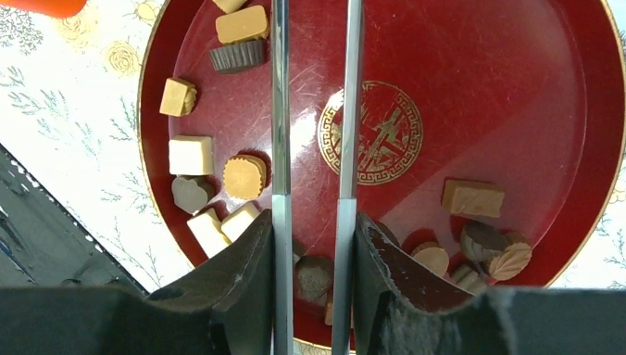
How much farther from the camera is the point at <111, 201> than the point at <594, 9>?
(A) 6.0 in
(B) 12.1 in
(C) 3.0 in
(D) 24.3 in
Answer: (C) 3.0 in
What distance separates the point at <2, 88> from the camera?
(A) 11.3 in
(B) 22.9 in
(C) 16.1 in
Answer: (A) 11.3 in
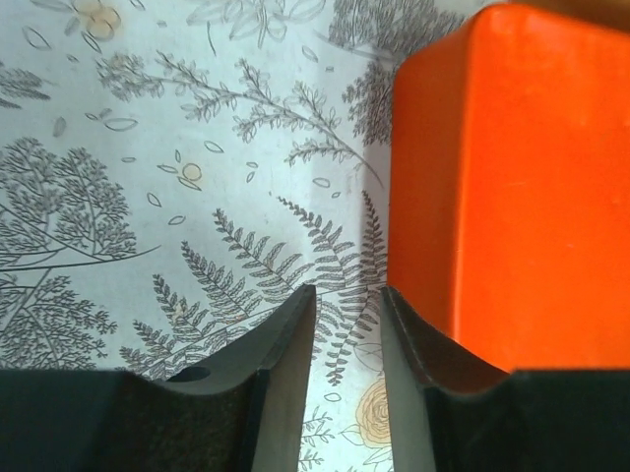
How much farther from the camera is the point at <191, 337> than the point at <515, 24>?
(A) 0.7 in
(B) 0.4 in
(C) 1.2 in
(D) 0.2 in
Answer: (C) 1.2 in
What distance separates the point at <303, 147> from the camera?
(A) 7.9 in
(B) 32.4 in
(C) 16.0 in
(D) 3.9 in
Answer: (A) 7.9 in
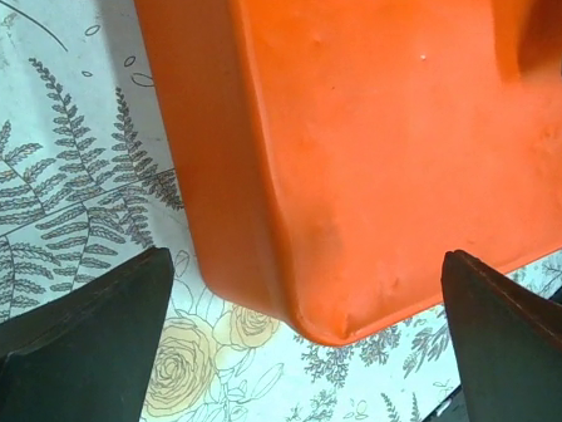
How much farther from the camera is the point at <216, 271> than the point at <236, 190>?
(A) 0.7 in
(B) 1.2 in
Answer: (B) 1.2 in
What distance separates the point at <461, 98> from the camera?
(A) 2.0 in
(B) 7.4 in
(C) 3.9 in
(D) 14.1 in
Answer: (B) 7.4 in
